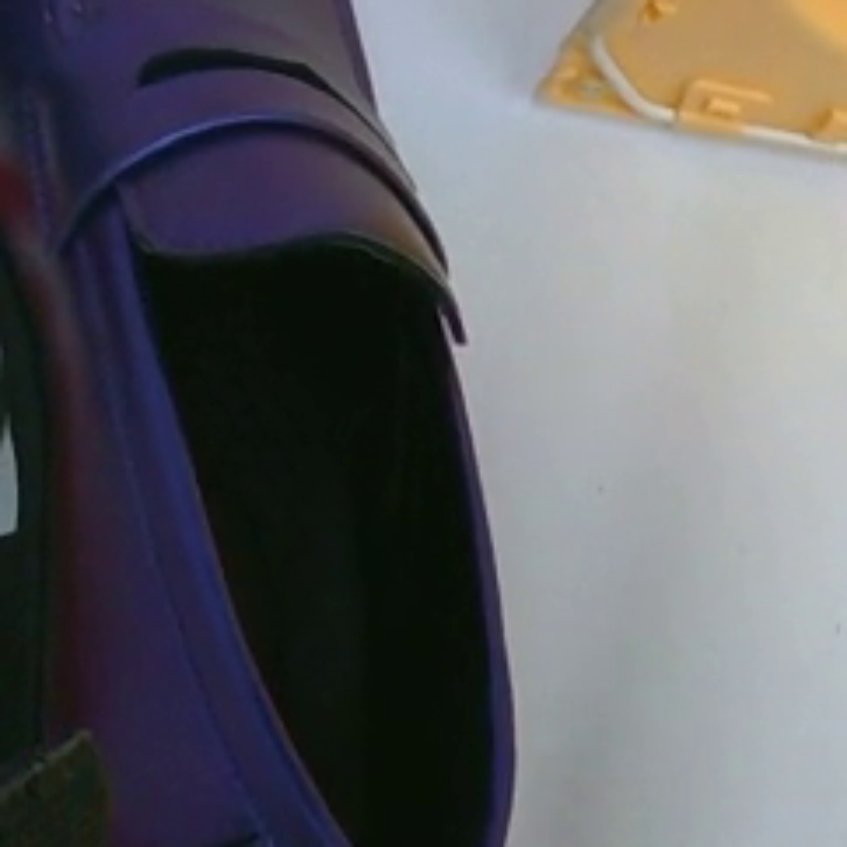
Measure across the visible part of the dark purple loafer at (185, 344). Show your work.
Real size ≈ 8.9 cm
Edges: (6, 361), (452, 320)
Size in the image = √((452 − 6)² + (361 − 320)²) = 448 px
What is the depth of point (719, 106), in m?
0.37
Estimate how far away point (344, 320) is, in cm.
29.1
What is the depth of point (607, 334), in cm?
37.3
